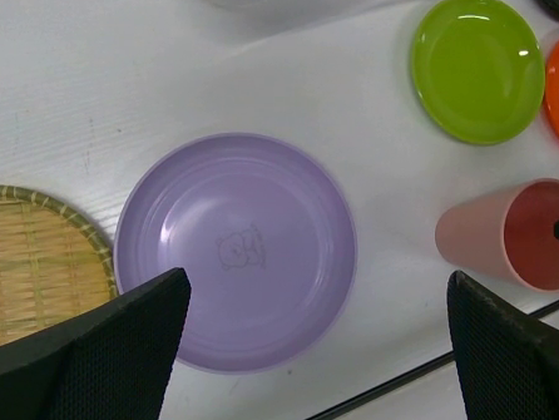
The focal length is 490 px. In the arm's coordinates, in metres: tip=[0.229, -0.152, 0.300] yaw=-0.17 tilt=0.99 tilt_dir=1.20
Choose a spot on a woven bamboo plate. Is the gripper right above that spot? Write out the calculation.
Woven bamboo plate: at (21, 263)
Spot straight below the gripper: (229, 265)
Error right in the picture ≈ -0.157 m
Error up in the picture ≈ -0.001 m
Picture right, in the arm's axes = (cos(yaw), sin(yaw)) = (cos(-0.17), sin(-0.17)) = (0.986, -0.169)
Picture up, in the arm's axes = (-sin(yaw), cos(yaw)) = (0.169, 0.986)
Move = error right × picture right + error up × picture up = -0.157 × (0.986, -0.169) + (-0.001) × (0.169, 0.986) = (-0.155, 0.026) m
Goal = tip + move = (0.229, -0.152) + (-0.155, 0.026) = (0.074, -0.126) m
Length of the move = √((-0.155)² + 0.026²) = 0.157 m
Lined up (within 0.02 m)? 0.157 ≥ 0.02, so no
